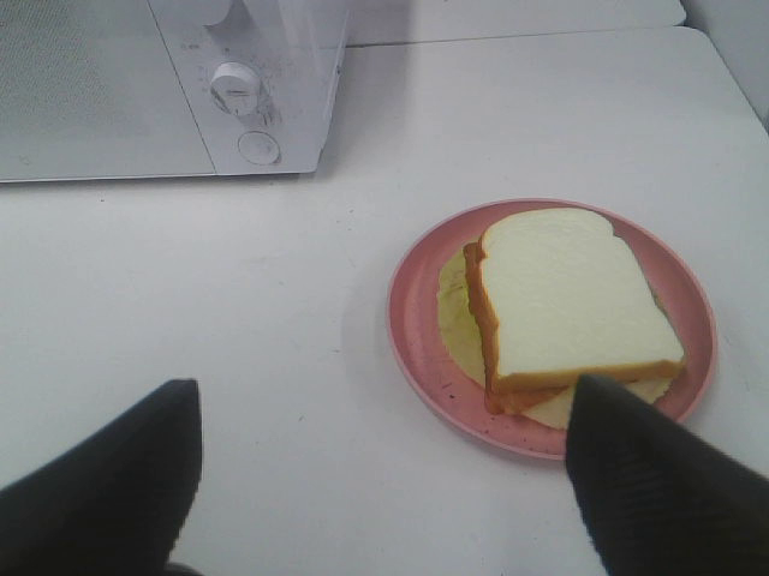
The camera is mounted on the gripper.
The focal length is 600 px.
Laterally, the round pink plate seen at (415, 312) lies away from the gripper tips by 28 millimetres to the right.
Moving straight along its axis, the tool tip reaches the level of the sandwich seen at (565, 301) after 235 millimetres.
From the hand's current position, the sandwich seen at (565, 301) is to the right.
Depth-wise, along the approach, the round pink plate seen at (415, 312) lies in front of the fingers by 283 millimetres.
